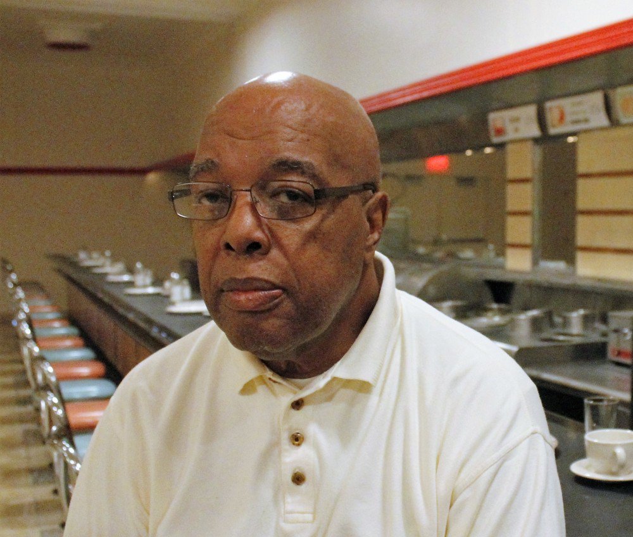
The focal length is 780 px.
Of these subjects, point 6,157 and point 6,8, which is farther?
point 6,157

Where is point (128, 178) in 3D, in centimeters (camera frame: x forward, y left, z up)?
(1243, 301, 143)

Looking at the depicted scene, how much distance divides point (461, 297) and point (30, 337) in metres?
2.69

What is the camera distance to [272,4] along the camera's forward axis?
7.05 meters

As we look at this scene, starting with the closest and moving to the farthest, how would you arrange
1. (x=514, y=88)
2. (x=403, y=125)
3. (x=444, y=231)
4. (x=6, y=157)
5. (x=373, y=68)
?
(x=514, y=88) < (x=373, y=68) < (x=403, y=125) < (x=444, y=231) < (x=6, y=157)

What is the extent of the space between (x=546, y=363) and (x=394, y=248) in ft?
11.6

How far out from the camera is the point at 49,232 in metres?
11.9

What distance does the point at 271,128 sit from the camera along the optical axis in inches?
41.5

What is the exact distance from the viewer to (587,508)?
166 cm

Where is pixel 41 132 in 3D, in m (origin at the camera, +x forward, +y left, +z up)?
(11.80, 4.17, 2.06)

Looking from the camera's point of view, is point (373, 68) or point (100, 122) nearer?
point (373, 68)

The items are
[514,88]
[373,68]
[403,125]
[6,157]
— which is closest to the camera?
[514,88]

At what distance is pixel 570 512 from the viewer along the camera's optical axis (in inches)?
64.3

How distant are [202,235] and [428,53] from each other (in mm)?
3735

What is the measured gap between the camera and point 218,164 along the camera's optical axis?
108 centimetres

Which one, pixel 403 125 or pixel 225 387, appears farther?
pixel 403 125

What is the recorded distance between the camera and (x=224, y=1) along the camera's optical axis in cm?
759

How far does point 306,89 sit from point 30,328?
12.0 ft

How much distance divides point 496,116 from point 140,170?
8106 millimetres

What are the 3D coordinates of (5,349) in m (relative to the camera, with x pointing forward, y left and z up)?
(9.52, 3.80, -0.99)

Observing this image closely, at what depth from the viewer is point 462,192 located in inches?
322

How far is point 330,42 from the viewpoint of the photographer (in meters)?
5.81

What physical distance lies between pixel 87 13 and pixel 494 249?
4975 millimetres
